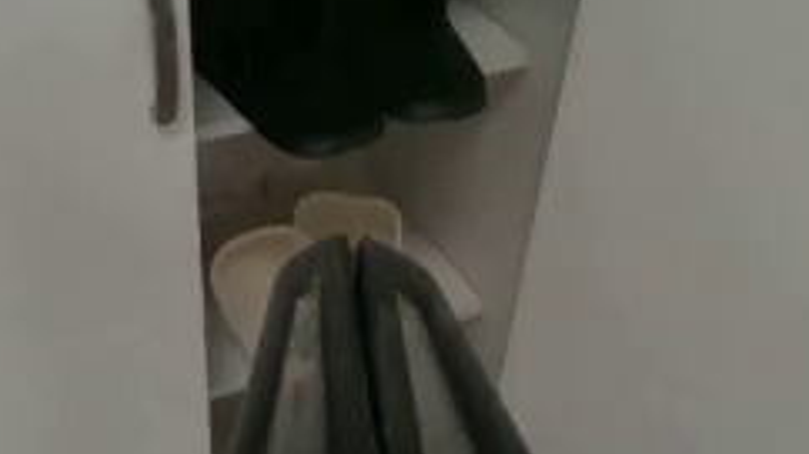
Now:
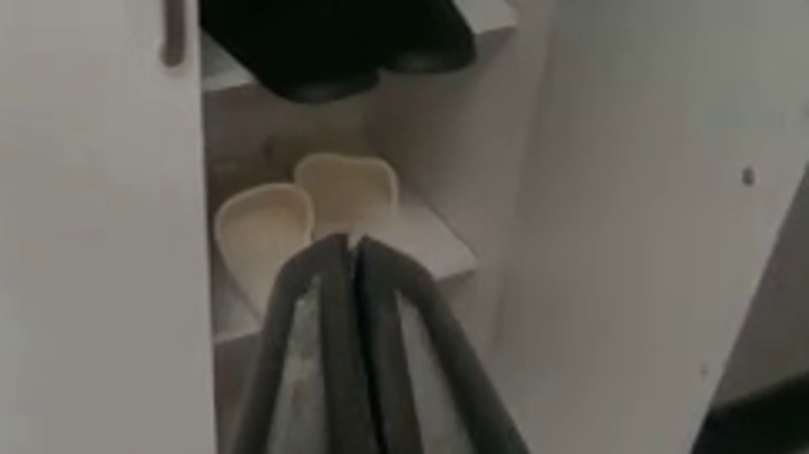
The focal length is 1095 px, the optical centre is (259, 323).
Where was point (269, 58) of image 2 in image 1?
[268, 112]
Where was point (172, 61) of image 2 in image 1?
[164, 119]
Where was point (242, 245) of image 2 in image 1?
[239, 289]
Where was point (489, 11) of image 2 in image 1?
[500, 51]
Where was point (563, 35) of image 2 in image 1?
[578, 76]
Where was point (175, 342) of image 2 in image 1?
[169, 403]
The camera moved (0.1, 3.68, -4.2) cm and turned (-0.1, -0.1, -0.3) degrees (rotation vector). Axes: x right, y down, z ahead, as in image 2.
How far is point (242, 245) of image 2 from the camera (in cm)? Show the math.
Same point in image 1: (239, 289)
Lens distortion: small
With the camera's turn undone = (239, 289) rotated by (0.1, 0.1, 0.3) degrees = (241, 287)
Disparity in y = 287 - 245 = 42 px
Pixels from centre = 287 - 323 = -36 px
Depth = (focal length × move down - pixels from centre × move ahead) / disparity = (1095 × 3.68 - (-36) × (-4.2)) / 42 = (4029.6 - 151.2) / 42 = 3878.4 / 42 = 92.3 cm
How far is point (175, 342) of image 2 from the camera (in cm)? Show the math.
Same point in image 1: (169, 403)
Lens distortion: small
With the camera's turn undone = (169, 403) rotated by (0.1, 0.1, 0.3) degrees = (171, 401)
Disparity in y = 401 - 342 = 59 px
Pixels from centre = 401 - 323 = 78 px
Depth = (focal length × move down - pixels from centre × move ahead) / disparity = (1095 × 3.68 - 78 × (-4.2)) / 59 = (4029.6 - (-327.6)) / 59 = 4357.2 / 59 = 73.9 cm
